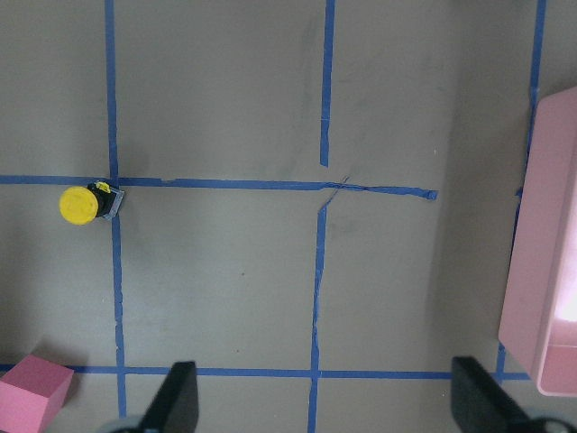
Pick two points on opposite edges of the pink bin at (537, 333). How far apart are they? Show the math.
True span ≈ 30.1 cm
Edges: (538, 107), (538, 387)
Apparent span = 387 - 107 = 280 px
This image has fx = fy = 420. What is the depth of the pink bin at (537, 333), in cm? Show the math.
Depth = focal length * true span / apparent span = 420 * 30.1 / 280 = 45.1 cm
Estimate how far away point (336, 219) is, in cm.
49.1
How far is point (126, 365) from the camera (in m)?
0.517
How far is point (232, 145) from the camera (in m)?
0.476
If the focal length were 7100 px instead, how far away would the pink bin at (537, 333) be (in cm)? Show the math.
Depth = focal length * true span / apparent span = 7100 * 30.1 / 280 = 763.2 cm
